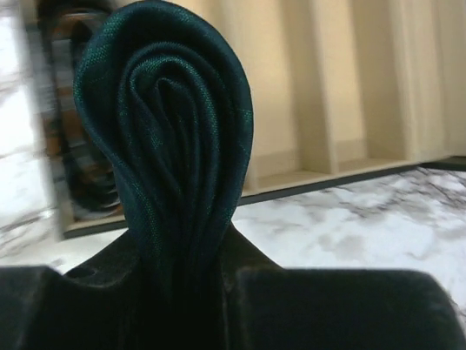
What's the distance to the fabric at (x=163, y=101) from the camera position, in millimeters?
I'd say 81 mm.
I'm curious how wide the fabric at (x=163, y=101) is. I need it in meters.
roughly 0.037 m
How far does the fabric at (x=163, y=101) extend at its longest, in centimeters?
That's around 5.9 cm.
